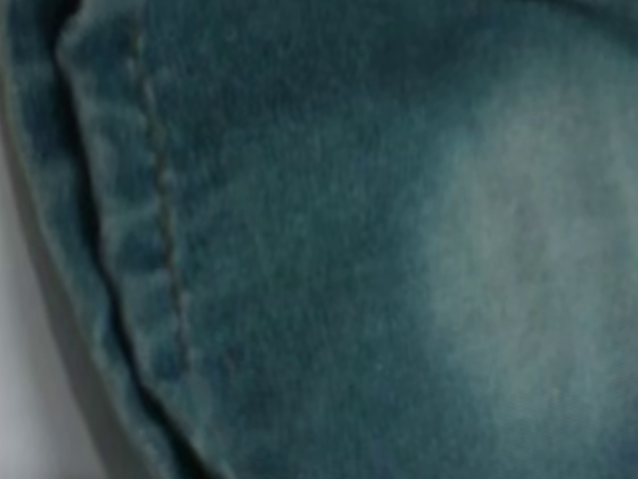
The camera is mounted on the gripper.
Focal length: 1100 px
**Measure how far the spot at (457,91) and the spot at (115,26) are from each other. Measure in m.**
It's about 0.096 meters.

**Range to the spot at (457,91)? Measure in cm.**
It's about 23.9 centimeters away.

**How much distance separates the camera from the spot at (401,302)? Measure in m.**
0.220 meters or so.

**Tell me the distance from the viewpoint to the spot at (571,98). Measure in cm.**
About 27.8 centimeters from the camera.

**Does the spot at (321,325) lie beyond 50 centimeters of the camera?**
No

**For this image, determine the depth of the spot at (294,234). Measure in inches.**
That's 7.7 inches.

